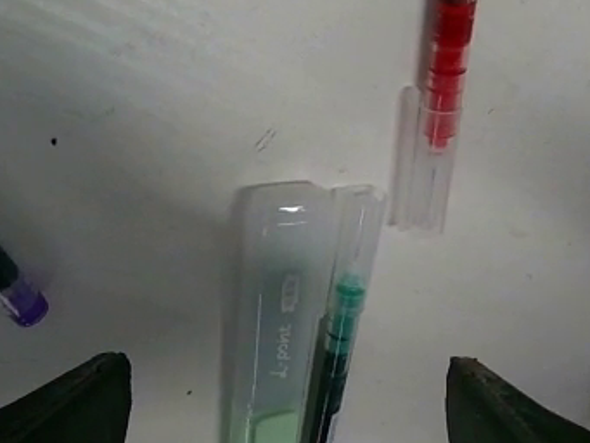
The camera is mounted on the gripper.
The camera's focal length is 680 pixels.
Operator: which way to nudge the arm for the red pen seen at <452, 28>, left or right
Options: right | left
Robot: right
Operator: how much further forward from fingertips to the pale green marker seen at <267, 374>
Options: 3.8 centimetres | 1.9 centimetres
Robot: 3.8 centimetres
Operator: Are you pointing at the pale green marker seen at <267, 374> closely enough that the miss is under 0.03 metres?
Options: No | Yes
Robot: No
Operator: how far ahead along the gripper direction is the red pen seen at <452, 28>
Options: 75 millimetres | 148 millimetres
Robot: 75 millimetres
